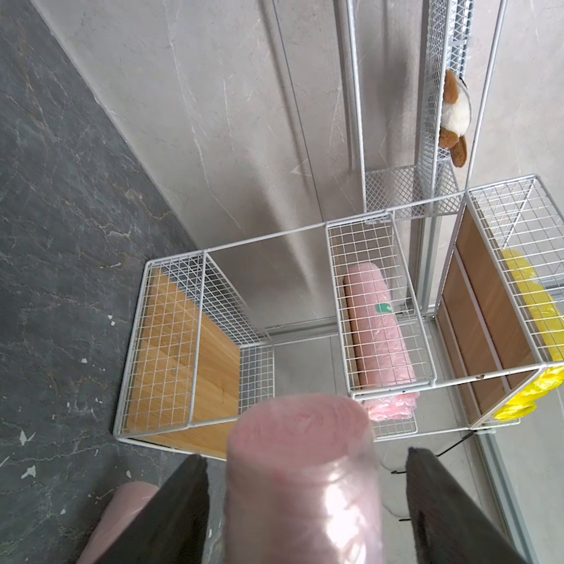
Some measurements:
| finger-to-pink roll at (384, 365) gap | 23.6 cm. |
